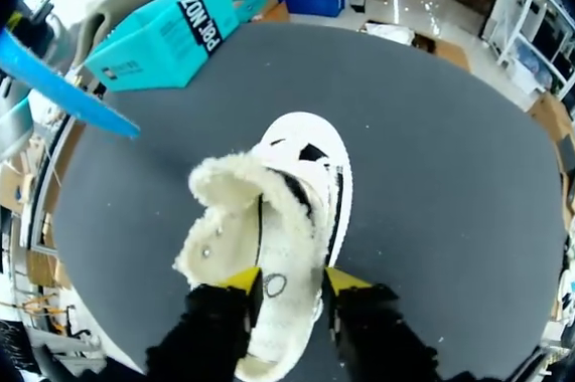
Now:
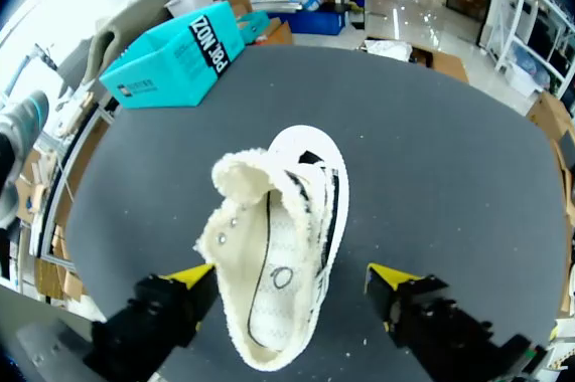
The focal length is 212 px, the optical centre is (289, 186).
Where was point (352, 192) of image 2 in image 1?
[356, 190]
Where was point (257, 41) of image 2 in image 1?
[252, 20]
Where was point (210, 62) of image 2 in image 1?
[200, 40]
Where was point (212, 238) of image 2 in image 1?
[194, 254]
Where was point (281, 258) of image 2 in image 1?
[274, 264]
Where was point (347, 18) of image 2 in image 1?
[347, 0]
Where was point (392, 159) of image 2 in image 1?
[399, 155]
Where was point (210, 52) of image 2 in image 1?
[201, 29]
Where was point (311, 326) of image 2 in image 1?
[306, 335]
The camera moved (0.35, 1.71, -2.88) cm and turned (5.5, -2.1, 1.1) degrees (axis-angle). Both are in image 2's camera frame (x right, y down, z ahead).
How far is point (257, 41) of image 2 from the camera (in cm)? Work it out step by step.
Same point in image 1: (252, 20)
Lens distortion: too large to triangulate
Estimated depth ≈ 138.7 cm
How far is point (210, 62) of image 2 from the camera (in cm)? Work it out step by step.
Same point in image 1: (200, 40)
Lens distortion: too large to triangulate
Estimated depth ≈ 35.7 cm
